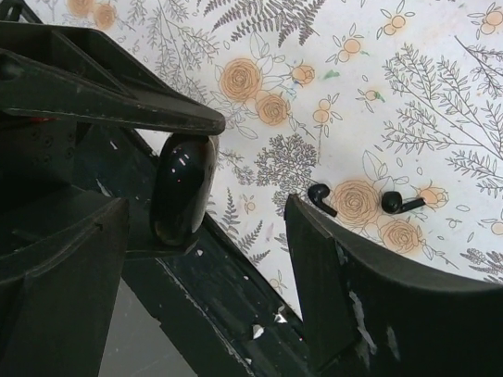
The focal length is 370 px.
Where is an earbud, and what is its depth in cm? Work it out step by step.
Pixel: (392, 201)
Edges: (382, 202), (424, 202)
Apparent size = 424 - 382 = 42 px
Physical size ≈ 3.0 cm
Depth = focal length · physical size / apparent size = 370 · 3.0 / 42 = 26.4 cm
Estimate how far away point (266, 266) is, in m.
0.334
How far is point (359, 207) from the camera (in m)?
0.299
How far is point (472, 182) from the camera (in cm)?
26.5
